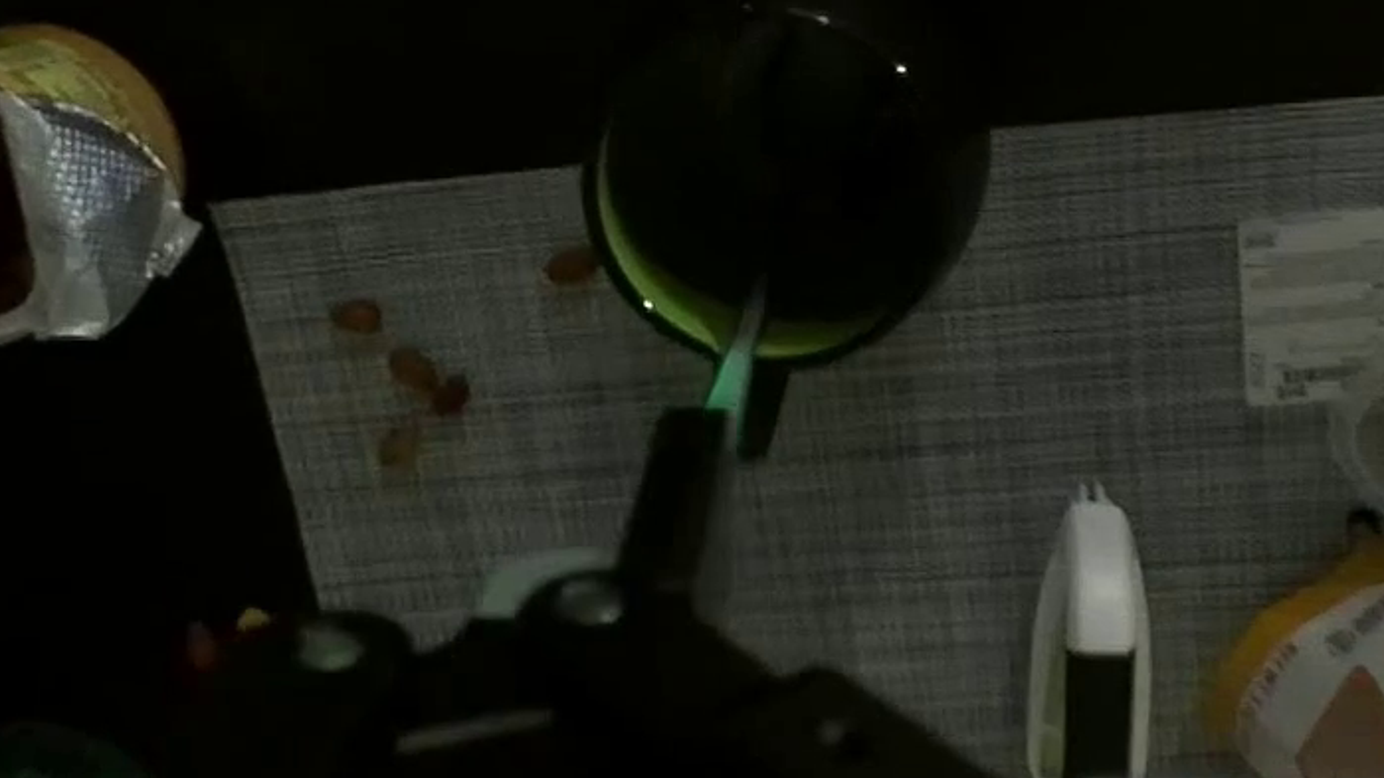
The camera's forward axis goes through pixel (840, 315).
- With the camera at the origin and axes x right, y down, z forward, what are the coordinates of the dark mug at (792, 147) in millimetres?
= (-11, -41, 351)
